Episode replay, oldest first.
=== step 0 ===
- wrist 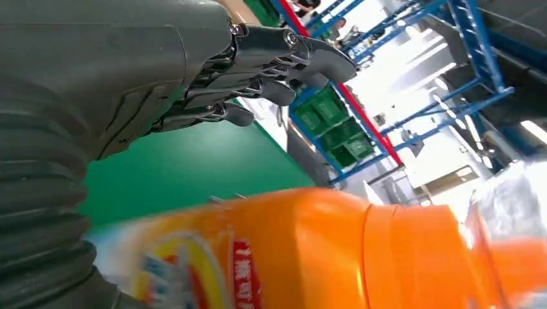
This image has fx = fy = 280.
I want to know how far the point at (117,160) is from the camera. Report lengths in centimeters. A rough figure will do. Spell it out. Thirty-eight centimetres
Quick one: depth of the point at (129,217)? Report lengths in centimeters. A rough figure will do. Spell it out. Thirty-five centimetres
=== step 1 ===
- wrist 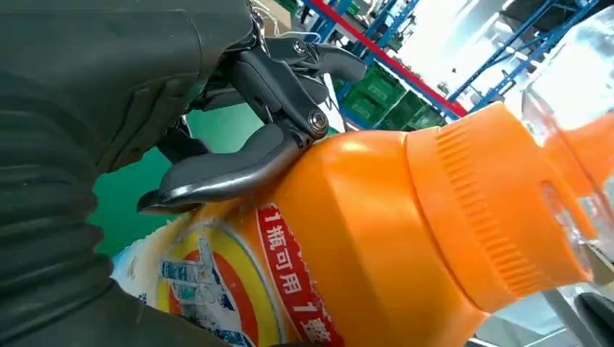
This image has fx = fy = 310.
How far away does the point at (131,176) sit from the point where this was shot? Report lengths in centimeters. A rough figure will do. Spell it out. Thirty-three centimetres
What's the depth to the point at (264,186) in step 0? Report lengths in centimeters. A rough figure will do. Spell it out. Sixty-seven centimetres
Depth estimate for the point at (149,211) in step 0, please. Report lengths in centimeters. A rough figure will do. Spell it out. Thirty-eight centimetres
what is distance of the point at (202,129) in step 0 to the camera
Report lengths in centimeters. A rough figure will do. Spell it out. Fifty-nine centimetres
